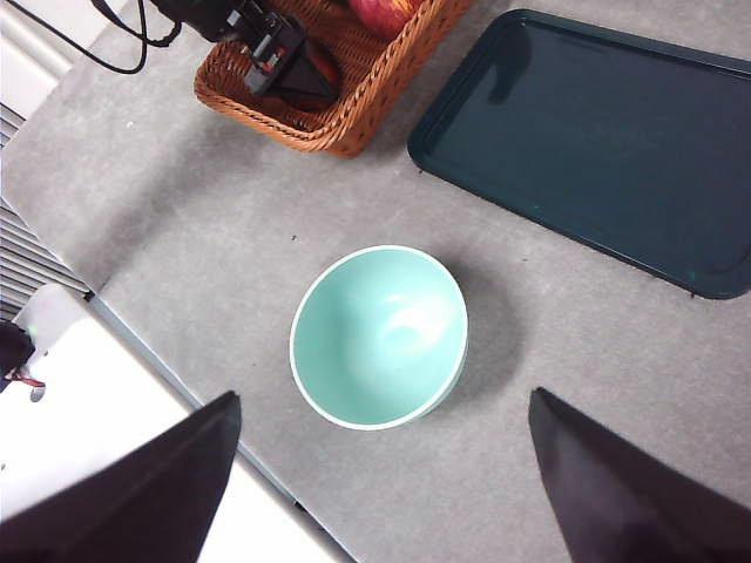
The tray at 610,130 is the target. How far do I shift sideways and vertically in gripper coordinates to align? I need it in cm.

Move 16.1 centimeters to the right and 3.4 centimeters up.

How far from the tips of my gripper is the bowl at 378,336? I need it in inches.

Distance is 10.4 inches.

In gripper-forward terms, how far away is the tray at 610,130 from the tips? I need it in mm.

287 millimeters more.

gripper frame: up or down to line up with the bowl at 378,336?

Move the gripper down.

